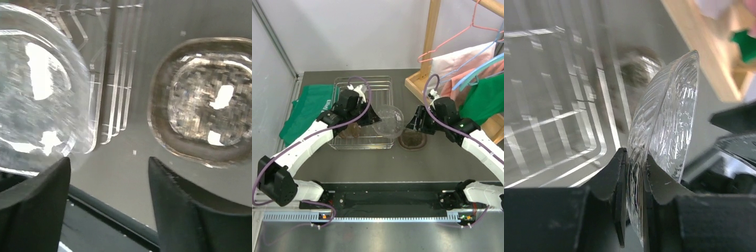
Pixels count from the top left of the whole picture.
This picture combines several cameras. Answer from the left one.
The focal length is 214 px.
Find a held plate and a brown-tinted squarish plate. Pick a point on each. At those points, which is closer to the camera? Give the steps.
Held plate: pixel (17, 92), depth ≈ 17.0 cm
Brown-tinted squarish plate: pixel (215, 100), depth ≈ 25.8 cm
Compare the depths: 17.0 < 25.8
Answer: held plate
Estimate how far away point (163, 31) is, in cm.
29.1
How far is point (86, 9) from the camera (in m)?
0.360
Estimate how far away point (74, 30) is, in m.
0.382
